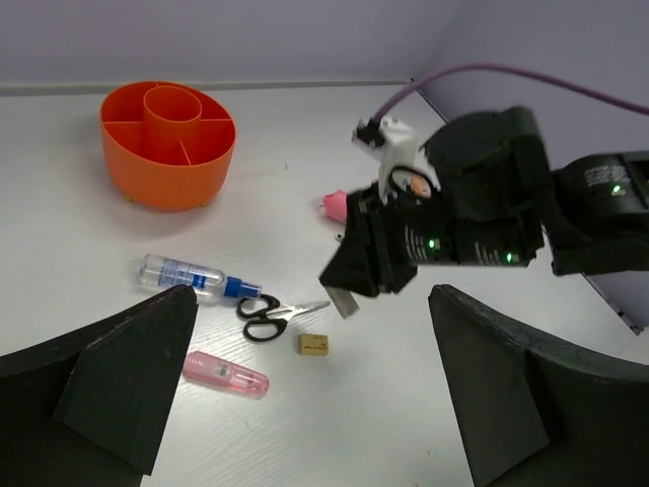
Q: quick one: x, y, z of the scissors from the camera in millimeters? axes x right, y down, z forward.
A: (-59, 77, 463)
